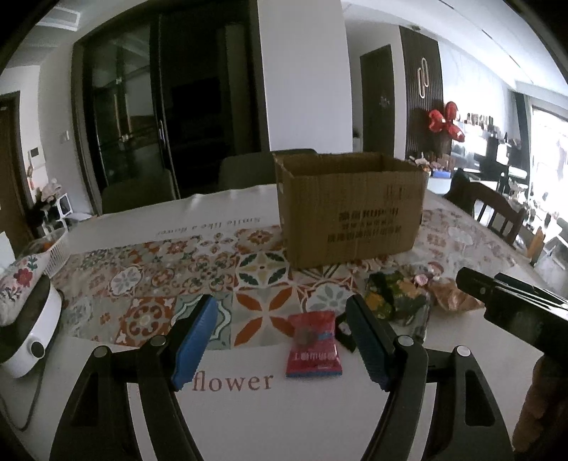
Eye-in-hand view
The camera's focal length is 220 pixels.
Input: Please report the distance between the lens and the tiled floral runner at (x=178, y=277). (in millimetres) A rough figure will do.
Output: 347
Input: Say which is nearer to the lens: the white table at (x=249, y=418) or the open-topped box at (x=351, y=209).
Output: white table
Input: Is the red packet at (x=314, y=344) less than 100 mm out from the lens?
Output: No.
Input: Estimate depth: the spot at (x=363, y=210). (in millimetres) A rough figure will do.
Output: 294
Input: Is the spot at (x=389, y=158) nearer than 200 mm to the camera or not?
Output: No.
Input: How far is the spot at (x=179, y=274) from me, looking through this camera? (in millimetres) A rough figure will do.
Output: 352
